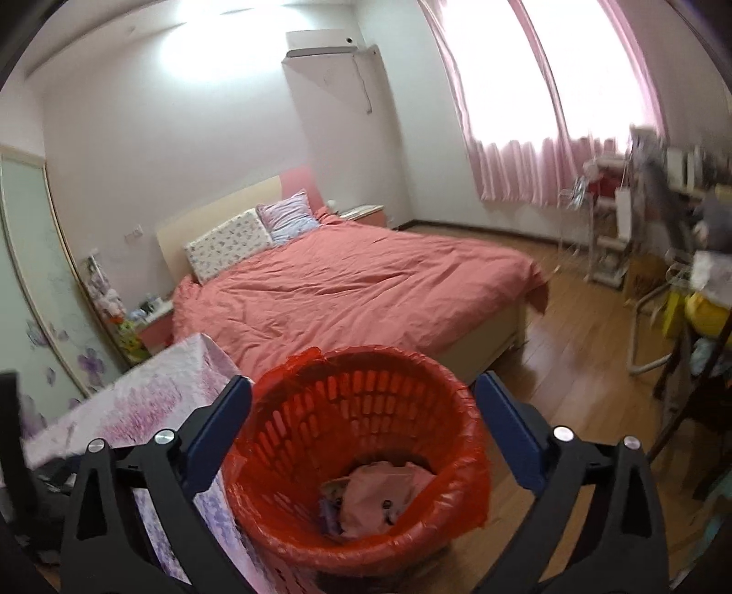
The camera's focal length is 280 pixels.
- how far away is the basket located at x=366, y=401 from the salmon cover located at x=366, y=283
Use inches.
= 30.8
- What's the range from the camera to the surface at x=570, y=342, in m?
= 1.086
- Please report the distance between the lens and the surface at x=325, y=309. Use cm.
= 103.7
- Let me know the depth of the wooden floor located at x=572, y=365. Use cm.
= 97.3
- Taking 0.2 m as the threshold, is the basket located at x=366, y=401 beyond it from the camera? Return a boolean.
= True
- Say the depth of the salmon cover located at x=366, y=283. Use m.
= 1.154
